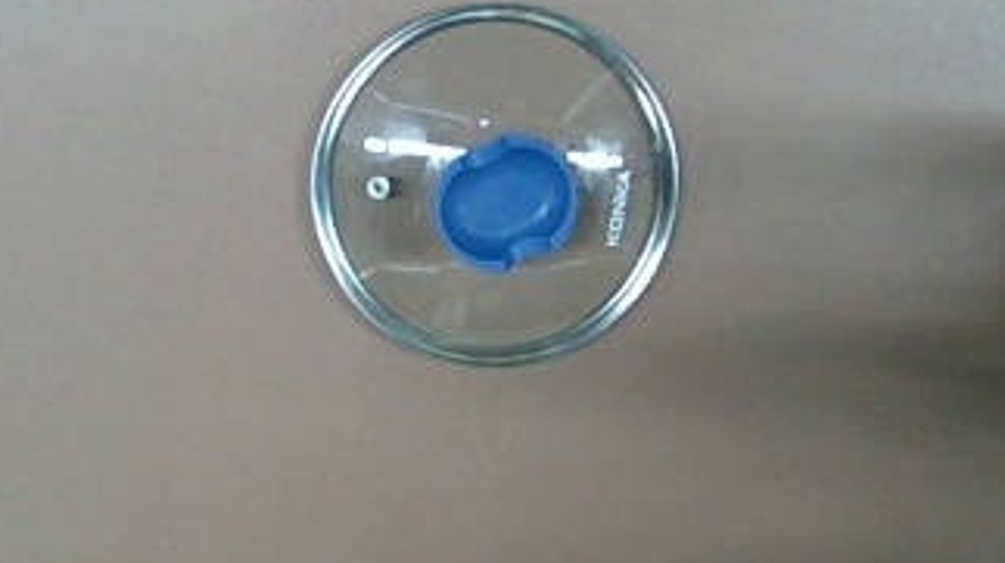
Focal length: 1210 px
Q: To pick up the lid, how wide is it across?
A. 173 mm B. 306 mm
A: A
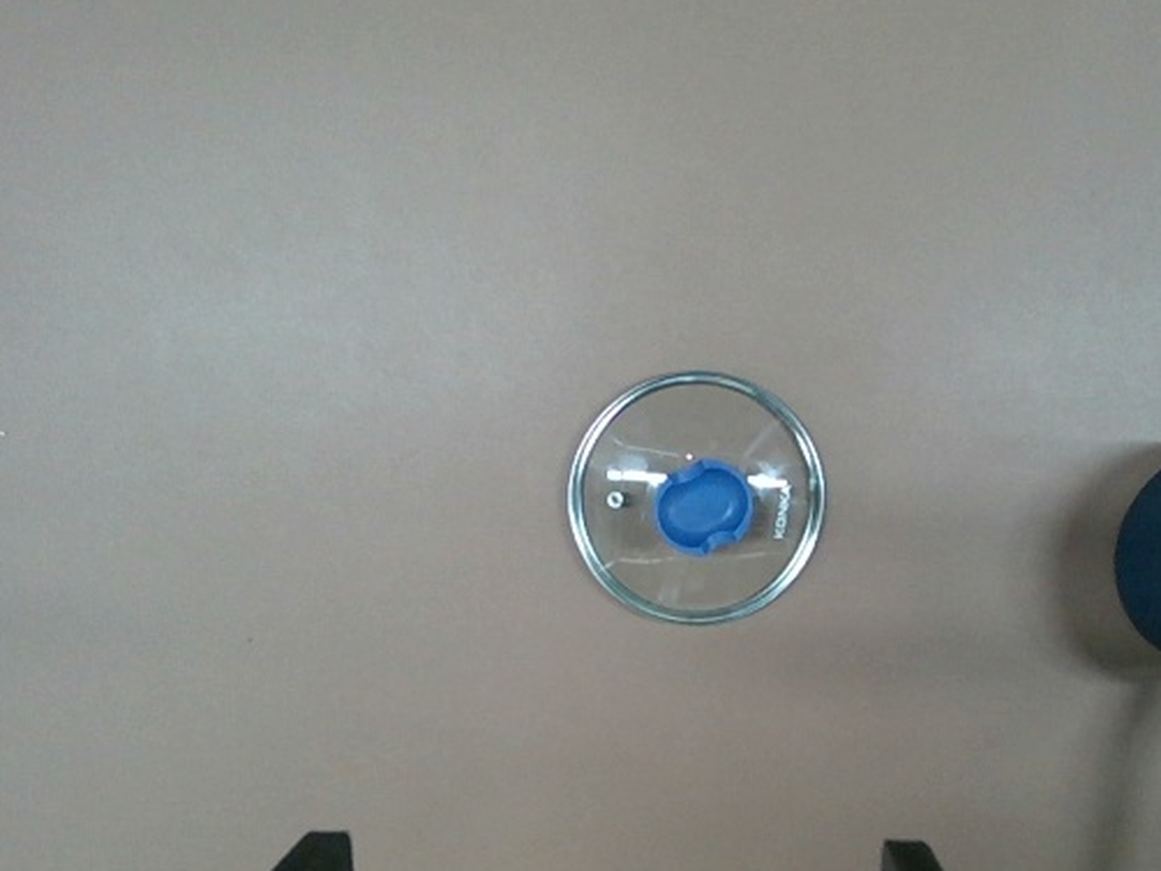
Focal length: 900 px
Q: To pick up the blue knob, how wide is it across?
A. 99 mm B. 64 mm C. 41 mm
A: B
